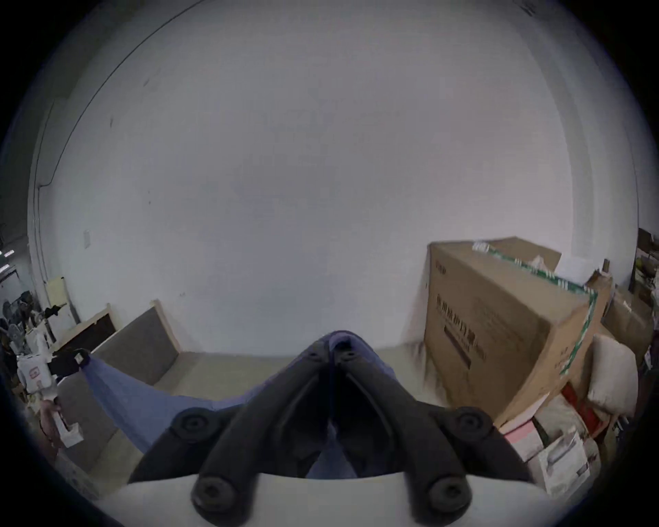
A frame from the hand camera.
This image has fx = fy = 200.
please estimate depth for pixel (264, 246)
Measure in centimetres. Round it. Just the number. 78
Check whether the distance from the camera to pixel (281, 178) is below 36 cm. No
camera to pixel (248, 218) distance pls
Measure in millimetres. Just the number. 743
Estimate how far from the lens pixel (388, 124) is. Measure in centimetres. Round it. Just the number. 60
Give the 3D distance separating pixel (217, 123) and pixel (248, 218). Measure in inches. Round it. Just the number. 19
